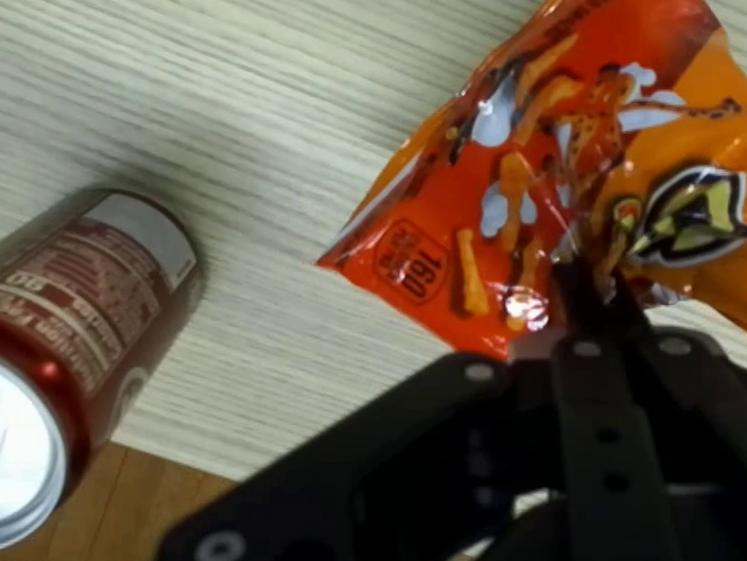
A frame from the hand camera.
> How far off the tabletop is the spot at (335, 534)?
17.4 centimeters
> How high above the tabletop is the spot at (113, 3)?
0.0 centimeters
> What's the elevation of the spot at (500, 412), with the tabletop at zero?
14.4 centimeters
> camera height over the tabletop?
24.4 centimeters
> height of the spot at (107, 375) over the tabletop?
8.2 centimeters
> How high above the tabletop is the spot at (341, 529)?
17.4 centimeters
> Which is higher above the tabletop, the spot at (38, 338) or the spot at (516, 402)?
The spot at (516, 402)
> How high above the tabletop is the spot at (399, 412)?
15.0 centimeters
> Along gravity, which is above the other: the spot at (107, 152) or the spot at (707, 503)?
The spot at (707, 503)
